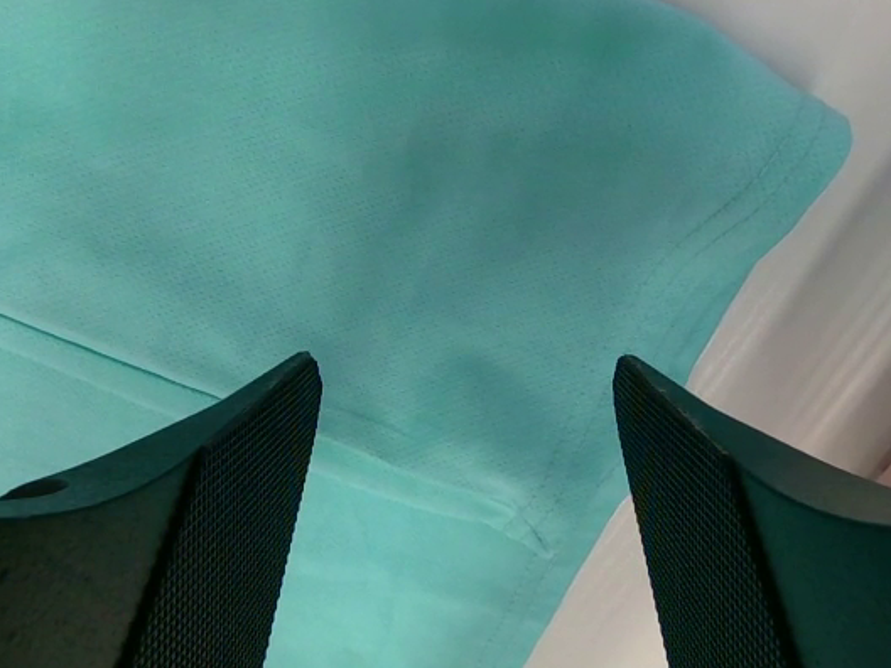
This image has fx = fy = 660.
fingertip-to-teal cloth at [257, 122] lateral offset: 5 centimeters left
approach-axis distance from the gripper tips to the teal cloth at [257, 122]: 5 centimeters
